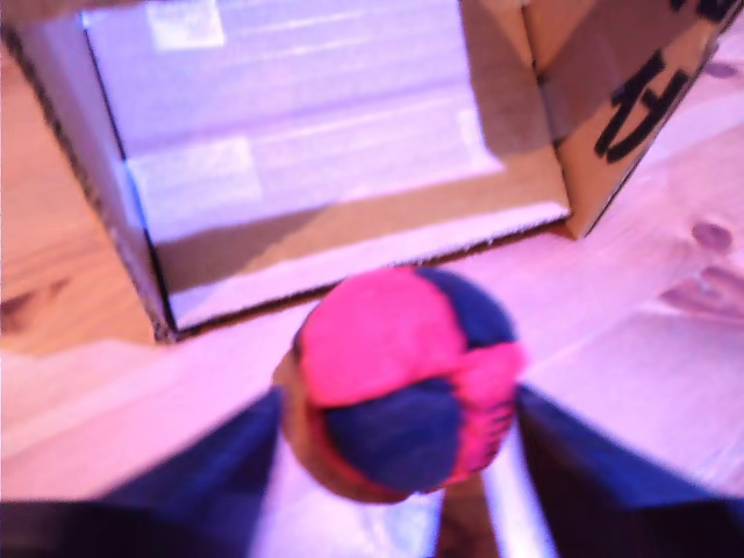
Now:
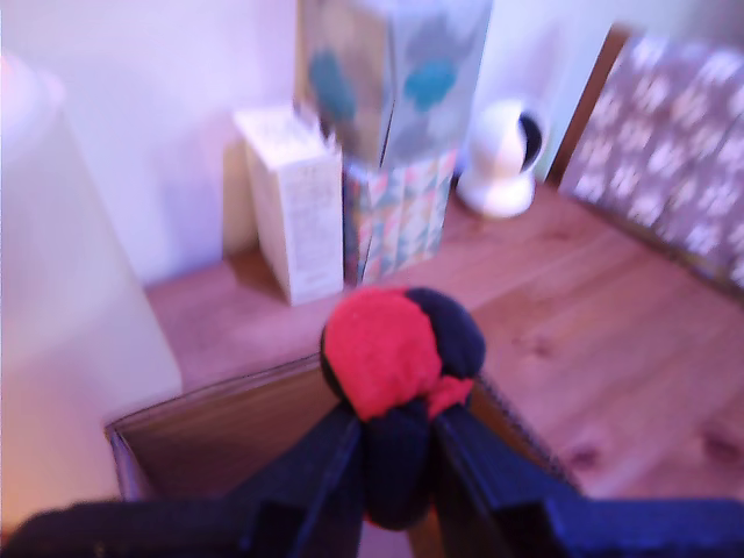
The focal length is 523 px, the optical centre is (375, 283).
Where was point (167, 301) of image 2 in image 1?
out of view
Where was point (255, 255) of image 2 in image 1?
out of view
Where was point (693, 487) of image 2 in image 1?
out of view
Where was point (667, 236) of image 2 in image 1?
out of view
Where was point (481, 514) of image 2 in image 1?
on the gripper
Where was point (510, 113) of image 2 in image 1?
out of view
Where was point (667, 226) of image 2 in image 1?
out of view
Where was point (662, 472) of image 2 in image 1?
out of view
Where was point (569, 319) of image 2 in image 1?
out of view
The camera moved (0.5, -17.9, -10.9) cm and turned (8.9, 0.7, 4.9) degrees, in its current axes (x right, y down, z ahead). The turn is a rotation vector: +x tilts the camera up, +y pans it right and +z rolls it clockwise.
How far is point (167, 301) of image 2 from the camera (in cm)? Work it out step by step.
In image 1: out of view, so can't triangulate
Estimated depth: about 43.1 cm
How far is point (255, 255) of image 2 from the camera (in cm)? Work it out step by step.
In image 1: out of view, so can't triangulate
Estimated depth: about 47.1 cm
